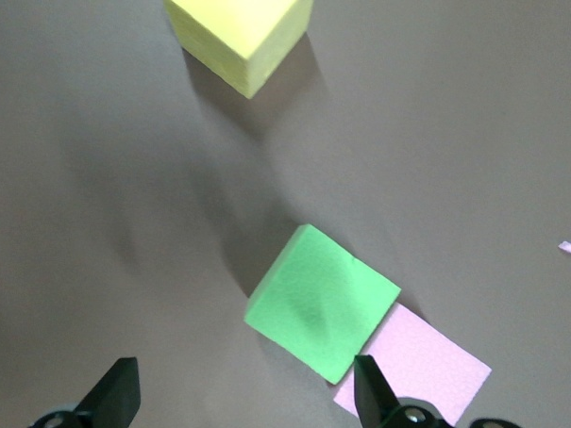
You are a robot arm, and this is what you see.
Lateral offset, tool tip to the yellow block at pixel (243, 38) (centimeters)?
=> Left by 0.3 cm.
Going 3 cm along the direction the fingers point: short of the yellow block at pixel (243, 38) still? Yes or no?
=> Yes.
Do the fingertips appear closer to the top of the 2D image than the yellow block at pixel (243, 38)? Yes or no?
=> No.
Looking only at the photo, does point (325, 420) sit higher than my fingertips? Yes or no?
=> No.
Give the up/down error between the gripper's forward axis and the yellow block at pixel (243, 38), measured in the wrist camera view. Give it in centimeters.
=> Up by 15.3 cm.
